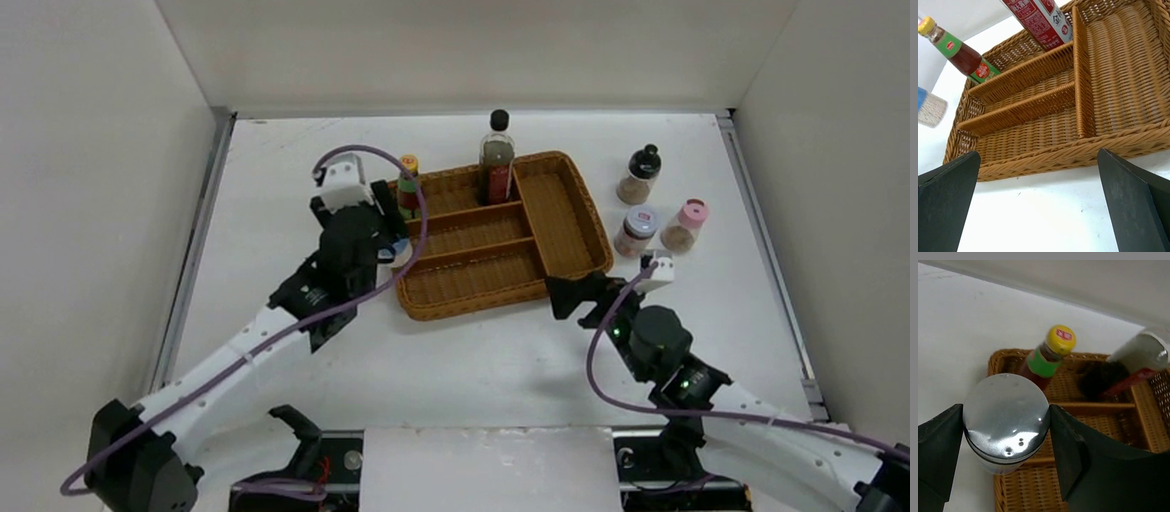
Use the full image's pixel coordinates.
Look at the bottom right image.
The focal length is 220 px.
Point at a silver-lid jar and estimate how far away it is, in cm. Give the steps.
Position in the image: (1005, 428)
Edge pixels: (979, 382), (1032, 455)
Apparent span = √((1032 − 979)² + (455 − 382)²) = 90 px
Real span ≈ 5.7 cm
Distance = focal length × real span / apparent span = 220 × 5.7 / 90 = 13.9 cm
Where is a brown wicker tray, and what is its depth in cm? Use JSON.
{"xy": [1119, 433], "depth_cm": 42.6}
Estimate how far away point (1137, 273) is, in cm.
49.8
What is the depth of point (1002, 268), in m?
0.53
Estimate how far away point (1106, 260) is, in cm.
48.2
